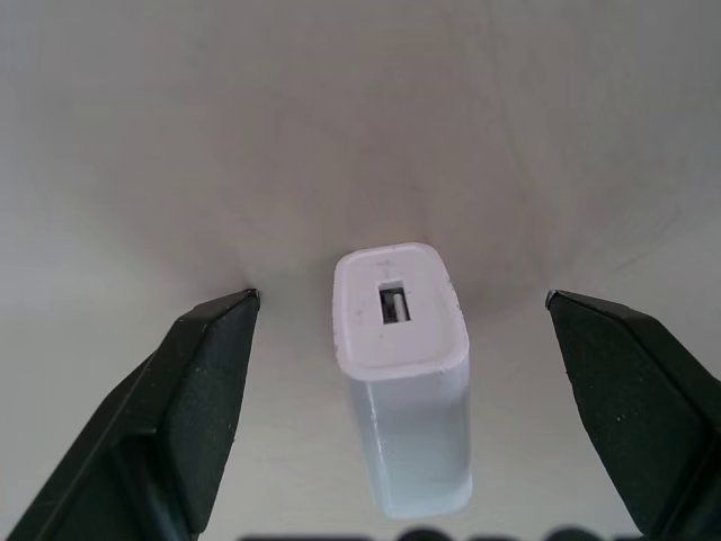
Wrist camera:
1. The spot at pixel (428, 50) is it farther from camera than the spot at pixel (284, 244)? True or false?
false
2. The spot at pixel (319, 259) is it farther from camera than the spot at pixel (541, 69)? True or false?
true
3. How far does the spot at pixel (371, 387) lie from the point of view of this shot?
Approximately 7.6 cm.
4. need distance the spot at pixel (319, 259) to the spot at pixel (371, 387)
roughly 3.3 cm
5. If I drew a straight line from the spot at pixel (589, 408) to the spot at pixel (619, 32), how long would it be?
Best guess: 6.8 cm.
